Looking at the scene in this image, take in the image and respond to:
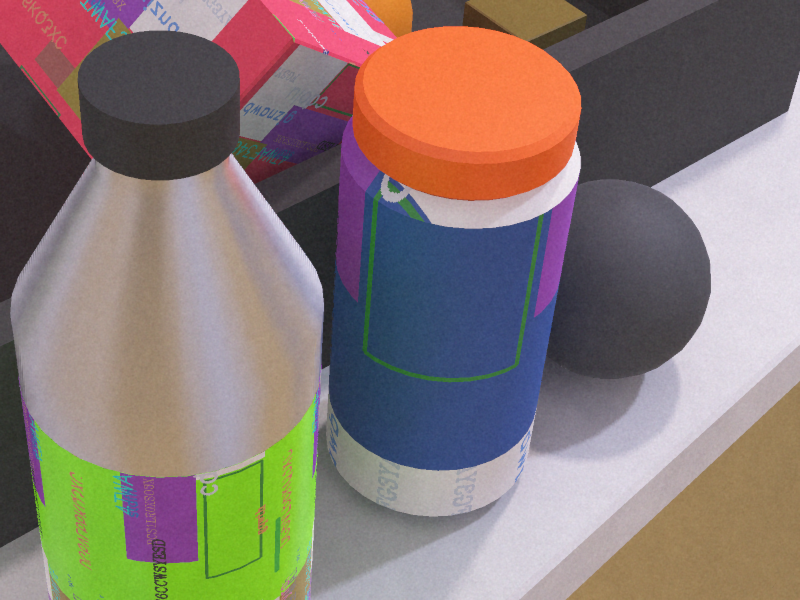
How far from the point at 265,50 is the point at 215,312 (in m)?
0.13

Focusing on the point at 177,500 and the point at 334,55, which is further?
the point at 334,55

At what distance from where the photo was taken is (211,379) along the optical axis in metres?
0.32

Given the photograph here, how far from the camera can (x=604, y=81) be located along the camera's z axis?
0.53 metres

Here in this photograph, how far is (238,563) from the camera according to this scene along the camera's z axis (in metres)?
0.36

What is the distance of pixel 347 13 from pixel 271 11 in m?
0.08

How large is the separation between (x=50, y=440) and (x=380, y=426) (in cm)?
12.8

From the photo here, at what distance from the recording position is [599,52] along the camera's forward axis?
0.52 metres

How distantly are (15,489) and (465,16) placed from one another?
26.7 centimetres

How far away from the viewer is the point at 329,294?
491 mm

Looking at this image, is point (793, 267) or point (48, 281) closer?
point (48, 281)

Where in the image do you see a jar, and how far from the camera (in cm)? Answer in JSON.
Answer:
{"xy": [448, 265], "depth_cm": 39.7}

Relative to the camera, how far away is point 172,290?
310 mm

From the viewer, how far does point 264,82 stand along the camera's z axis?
16.76 inches

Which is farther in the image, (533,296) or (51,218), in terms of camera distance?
(51,218)

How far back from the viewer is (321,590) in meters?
0.45

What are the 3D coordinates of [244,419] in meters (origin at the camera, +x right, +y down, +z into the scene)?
(-0.031, 0.024, 0.325)

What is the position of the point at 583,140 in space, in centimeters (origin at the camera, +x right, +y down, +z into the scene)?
(6.2, -5.4, 54.0)

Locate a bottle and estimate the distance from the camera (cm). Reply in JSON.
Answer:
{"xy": [169, 348], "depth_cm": 31.3}
